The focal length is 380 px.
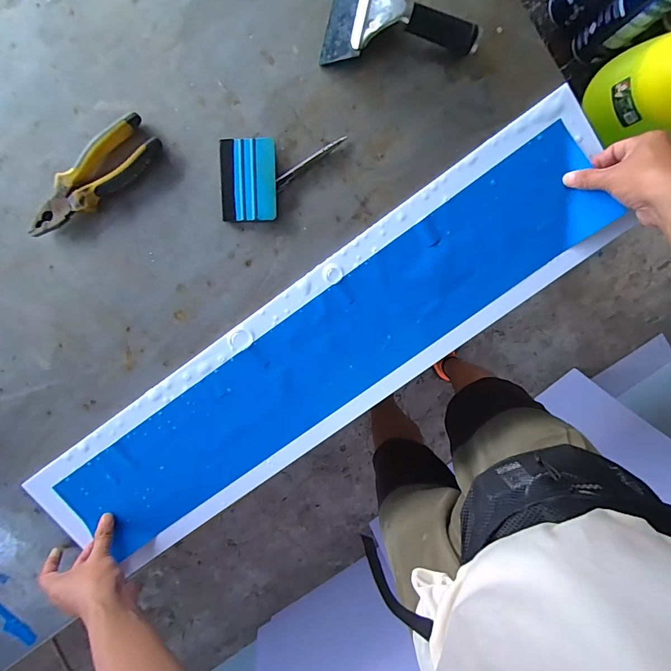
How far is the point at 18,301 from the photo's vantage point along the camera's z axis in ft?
1.671

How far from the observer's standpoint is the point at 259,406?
1.782 ft

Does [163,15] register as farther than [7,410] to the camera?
No

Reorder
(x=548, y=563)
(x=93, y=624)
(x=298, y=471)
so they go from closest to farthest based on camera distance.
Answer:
(x=548, y=563), (x=93, y=624), (x=298, y=471)

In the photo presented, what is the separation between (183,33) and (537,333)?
1264 millimetres

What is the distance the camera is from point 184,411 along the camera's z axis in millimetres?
530

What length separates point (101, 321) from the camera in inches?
20.03

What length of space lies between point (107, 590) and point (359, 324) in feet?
1.453

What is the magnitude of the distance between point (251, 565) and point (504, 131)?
1524mm

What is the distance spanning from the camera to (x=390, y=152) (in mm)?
486

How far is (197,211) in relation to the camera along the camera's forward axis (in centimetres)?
49.0

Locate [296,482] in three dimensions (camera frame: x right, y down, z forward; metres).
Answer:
(-0.137, 0.521, 1.353)

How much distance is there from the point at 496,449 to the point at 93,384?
60.0cm

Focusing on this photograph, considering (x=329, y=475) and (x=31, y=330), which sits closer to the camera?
(x=31, y=330)

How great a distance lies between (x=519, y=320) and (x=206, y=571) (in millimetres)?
1424

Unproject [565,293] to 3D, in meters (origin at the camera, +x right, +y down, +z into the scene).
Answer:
(0.760, -0.138, 1.263)

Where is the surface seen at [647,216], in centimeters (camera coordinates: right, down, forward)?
(33.4, -12.8, 41.0)

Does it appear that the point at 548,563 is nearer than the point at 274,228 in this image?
Yes

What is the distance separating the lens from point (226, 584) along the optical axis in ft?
4.611

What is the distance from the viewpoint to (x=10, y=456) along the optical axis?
538 mm

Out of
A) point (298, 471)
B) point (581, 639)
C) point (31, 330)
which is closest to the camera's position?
point (581, 639)

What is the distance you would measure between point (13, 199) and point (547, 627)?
71.1 cm

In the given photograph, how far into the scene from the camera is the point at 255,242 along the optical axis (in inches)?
19.64
